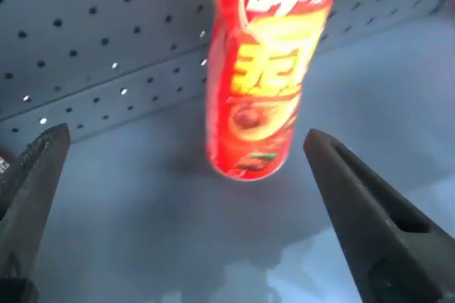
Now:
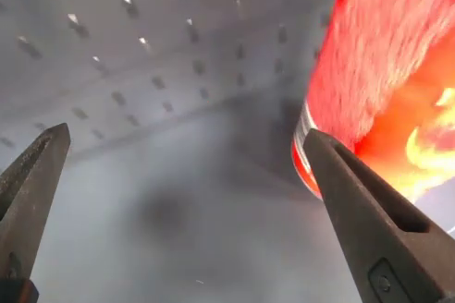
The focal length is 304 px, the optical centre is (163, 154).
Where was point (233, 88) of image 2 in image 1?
[175, 95]
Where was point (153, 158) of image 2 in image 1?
[120, 143]
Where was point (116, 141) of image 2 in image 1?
[93, 133]
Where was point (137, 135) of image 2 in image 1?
[108, 128]
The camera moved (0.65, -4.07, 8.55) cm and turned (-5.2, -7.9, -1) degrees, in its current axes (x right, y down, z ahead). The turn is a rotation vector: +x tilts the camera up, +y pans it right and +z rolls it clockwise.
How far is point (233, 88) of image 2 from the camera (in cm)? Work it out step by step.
In image 1: (175, 95)
Lens distortion: small
With the camera's turn undone = (175, 95) rotated by (5.2, 7.9, 1) degrees = (220, 65)
Parallax in y = 65 − 88 = -23 px
Pixels from centre = 65 − 154 = -89 px
Depth = (focal length × move down − pixels from centre × move ahead) ÷ parallax = (304 × (-4.07) − (-89) × 8.55) ÷ (-23) = (-1237.28 − (-760.95)) ÷ (-23) = -476.33 ÷ (-23) = 20.7 cm
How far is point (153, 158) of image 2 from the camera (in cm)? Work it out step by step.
In image 1: (120, 143)
Lens distortion: small
With the camera's turn undone = (120, 143) rotated by (5.2, 7.9, 1) degrees = (163, 115)
Parallax in y = 115 − 158 = -43 px
Pixels from centre = 115 − 154 = -39 px
Depth = (focal length × move down − pixels from centre × move ahead) ÷ parallax = (304 × (-4.07) − (-39) × 8.55) ÷ (-43) = (-1237.28 − (-333.45)) ÷ (-43) = -903.83 ÷ (-43) = 21.0 cm
